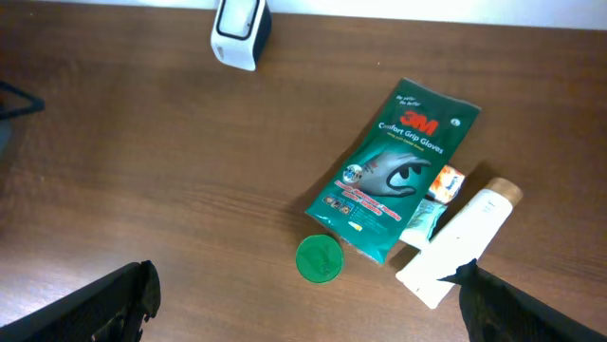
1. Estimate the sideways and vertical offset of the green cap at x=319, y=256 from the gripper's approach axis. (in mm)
right: 23mm and down: 210mm
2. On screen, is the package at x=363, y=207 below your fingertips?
no
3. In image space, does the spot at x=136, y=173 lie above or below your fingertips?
above
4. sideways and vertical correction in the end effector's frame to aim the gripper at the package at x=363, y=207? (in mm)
right: 92mm and down: 171mm
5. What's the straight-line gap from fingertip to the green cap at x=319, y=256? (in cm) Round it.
34cm
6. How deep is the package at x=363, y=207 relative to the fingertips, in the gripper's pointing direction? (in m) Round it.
0.33m
